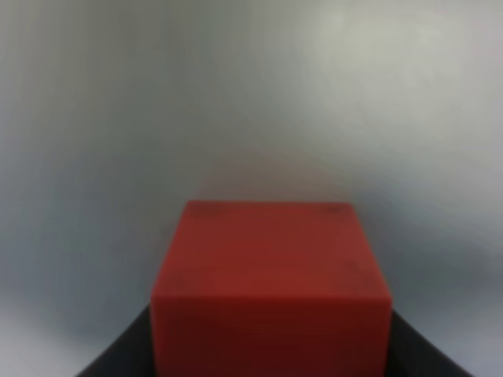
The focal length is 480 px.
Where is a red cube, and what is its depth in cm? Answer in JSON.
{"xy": [270, 291], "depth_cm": 8.6}
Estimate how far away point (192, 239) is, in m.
0.10
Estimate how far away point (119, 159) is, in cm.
11.5
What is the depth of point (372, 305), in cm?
8.6
